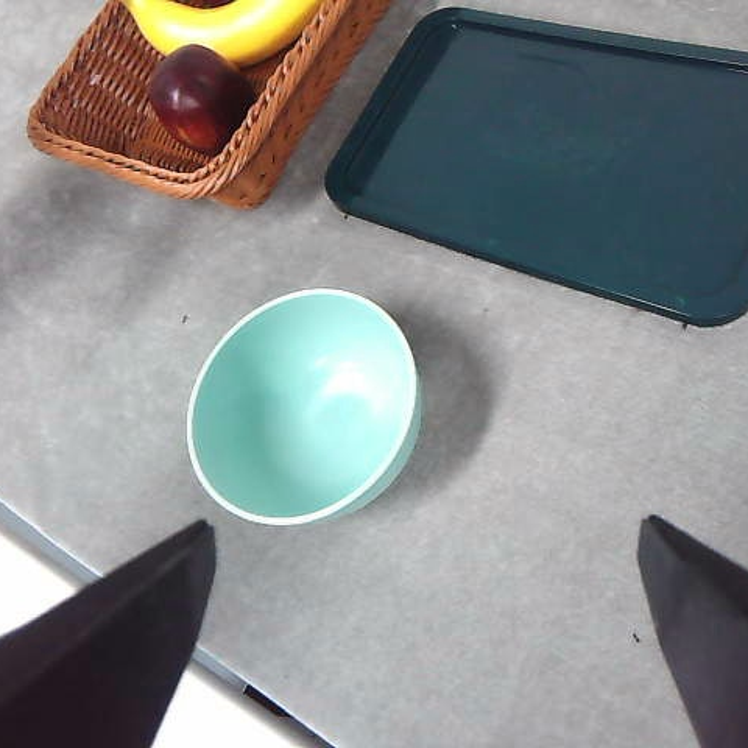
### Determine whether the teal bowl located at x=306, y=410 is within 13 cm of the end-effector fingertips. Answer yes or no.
No.

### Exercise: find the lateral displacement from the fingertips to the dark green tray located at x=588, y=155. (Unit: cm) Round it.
Right: 9 cm.

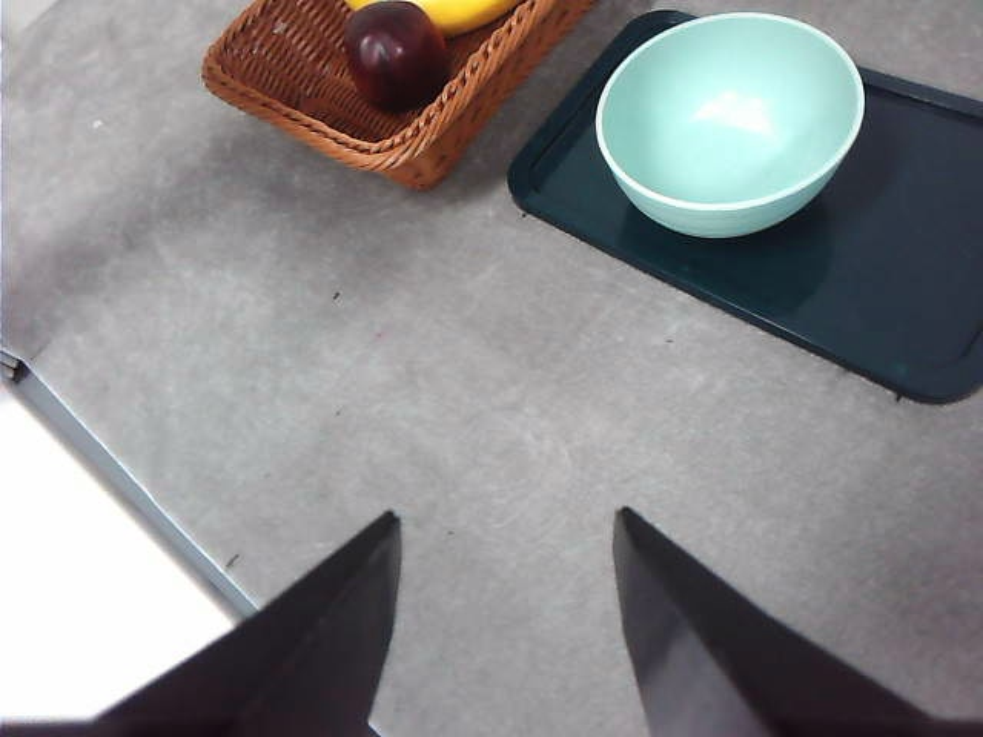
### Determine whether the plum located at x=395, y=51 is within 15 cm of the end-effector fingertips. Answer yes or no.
No.

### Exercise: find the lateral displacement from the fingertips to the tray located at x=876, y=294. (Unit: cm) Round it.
Right: 17 cm.

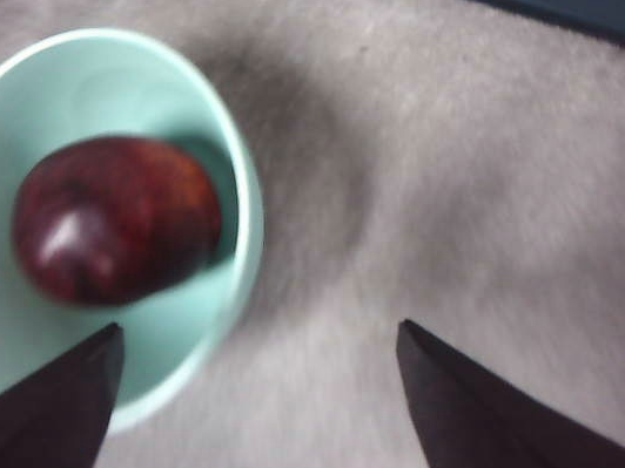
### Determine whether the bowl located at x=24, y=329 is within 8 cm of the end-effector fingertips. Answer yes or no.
No.

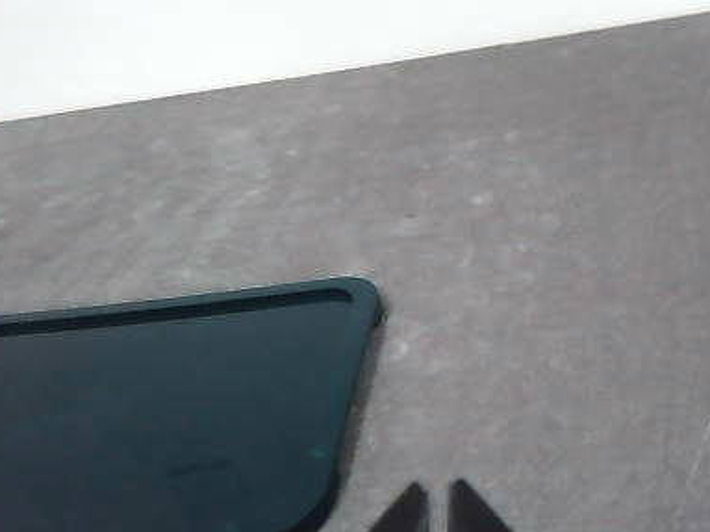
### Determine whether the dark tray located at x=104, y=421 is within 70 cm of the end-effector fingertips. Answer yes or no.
Yes.

